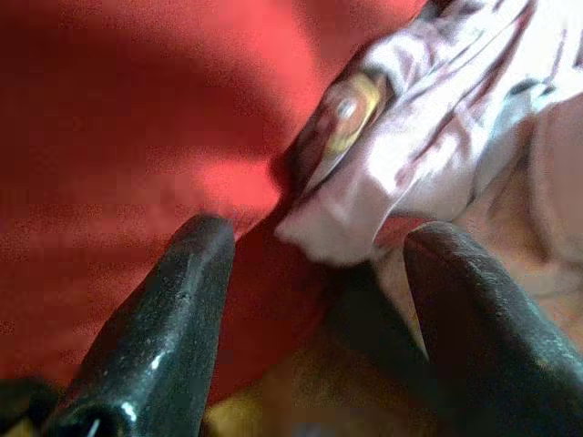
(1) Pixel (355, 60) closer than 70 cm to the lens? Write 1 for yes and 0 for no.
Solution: 1
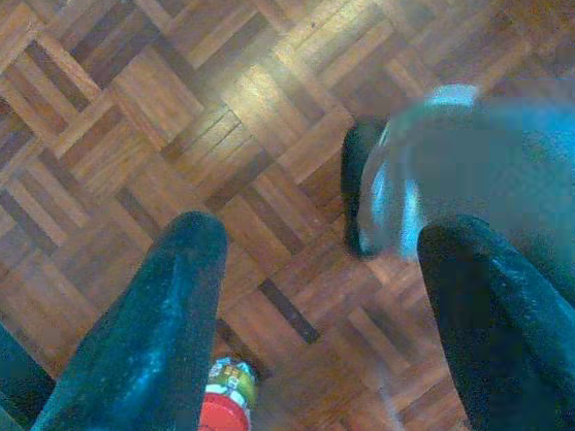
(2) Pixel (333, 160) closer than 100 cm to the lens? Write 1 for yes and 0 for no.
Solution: 1
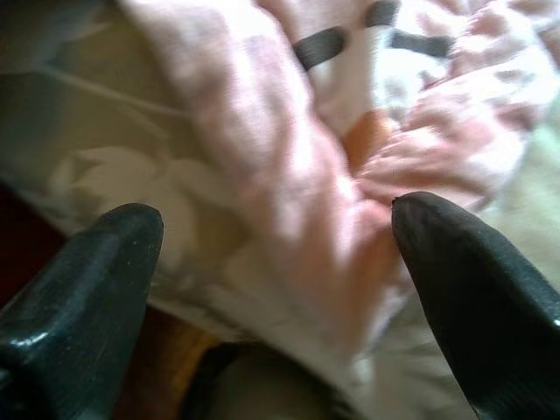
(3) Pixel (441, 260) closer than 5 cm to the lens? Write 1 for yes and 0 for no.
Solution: 0
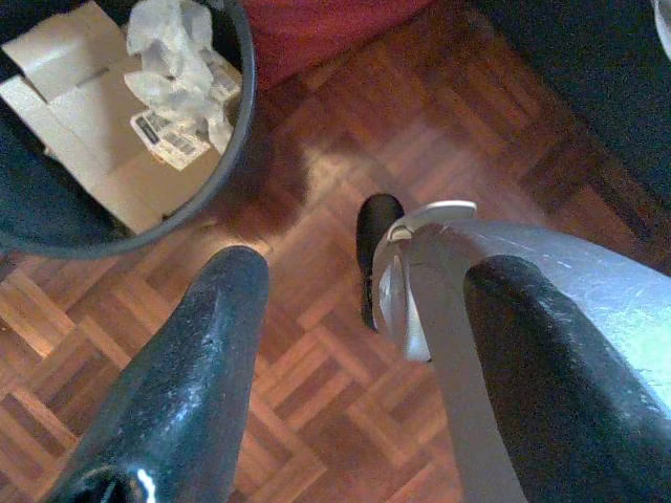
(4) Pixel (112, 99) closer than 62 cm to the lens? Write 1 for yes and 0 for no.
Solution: 1
